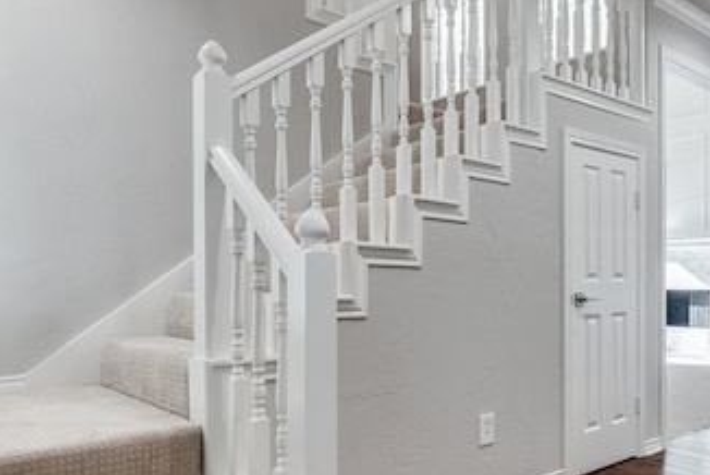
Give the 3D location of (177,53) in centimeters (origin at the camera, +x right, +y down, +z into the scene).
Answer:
(-77, -82, 324)

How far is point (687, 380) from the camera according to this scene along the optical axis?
5.84 m

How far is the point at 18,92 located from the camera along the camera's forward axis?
114 inches

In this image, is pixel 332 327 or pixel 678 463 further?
pixel 678 463

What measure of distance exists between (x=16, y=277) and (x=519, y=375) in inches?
82.6

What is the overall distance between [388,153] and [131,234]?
1234 mm

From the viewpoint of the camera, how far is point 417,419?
2.54 metres

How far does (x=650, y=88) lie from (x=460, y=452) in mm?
2383

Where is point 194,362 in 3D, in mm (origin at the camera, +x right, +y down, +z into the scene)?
(-461, 383, 2061)

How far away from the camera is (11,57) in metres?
2.89

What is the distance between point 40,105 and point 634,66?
9.63 feet

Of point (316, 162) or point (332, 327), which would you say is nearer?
point (332, 327)

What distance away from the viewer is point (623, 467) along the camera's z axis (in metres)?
3.23

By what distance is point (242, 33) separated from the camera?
3.42 m

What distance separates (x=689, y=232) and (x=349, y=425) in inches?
291

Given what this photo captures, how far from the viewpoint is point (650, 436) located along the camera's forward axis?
348cm

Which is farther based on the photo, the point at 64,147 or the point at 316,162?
the point at 64,147

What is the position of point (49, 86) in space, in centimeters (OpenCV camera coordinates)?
(-118, -59, 295)

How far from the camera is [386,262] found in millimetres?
2470

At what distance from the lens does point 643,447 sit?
341cm

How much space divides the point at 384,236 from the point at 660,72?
2.24m

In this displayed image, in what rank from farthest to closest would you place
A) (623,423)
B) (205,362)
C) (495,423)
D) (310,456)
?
(623,423)
(495,423)
(205,362)
(310,456)

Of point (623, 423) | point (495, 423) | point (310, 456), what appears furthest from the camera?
point (623, 423)
